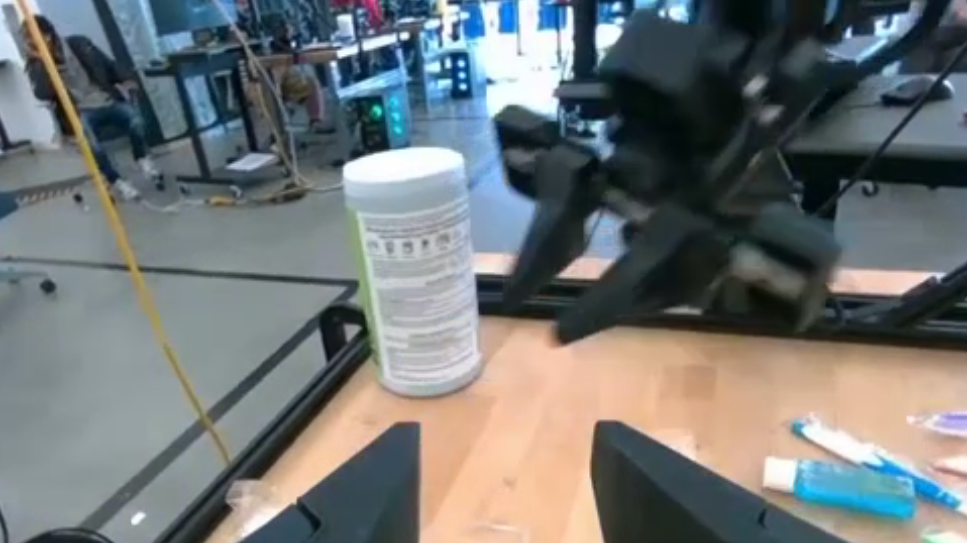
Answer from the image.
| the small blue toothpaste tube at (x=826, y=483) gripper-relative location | 0.251m right, then 0.196m down, then 0.287m forward |
